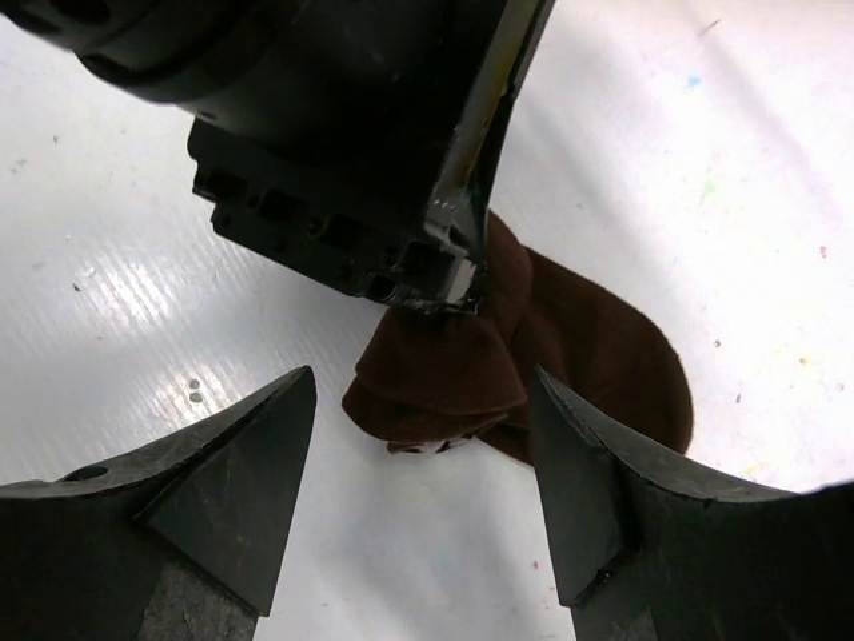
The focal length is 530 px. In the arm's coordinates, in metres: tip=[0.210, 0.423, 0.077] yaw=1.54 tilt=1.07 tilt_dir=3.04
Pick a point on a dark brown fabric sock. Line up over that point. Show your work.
Dark brown fabric sock: at (443, 379)
Going straight down, the gripper lands at: (413, 388)
Gap right in the image ~ 0.010 m
Gap up in the image ~ 0.003 m
Image right, in the arm's axes = (cos(yaw), sin(yaw)) = (cos(1.54), sin(1.54)) = (0.031, 1.000)
Image up, in the arm's axes = (-sin(yaw), cos(yaw)) = (-1.000, 0.031)
Move = gap right * image right + gap up * image up = 0.010 * (0.031, 1.000) + 0.003 * (-1.000, 0.031) = (-0.003, 0.010) m
Goal = tip + move = (0.210, 0.423) + (-0.003, 0.010) = (0.207, 0.433) m
Distance to move = sqrt((-0.003)**2 + 0.010**2) = 0.010 m
Lined up already (within 0.02 m)? 0.010 < 0.02, so yes
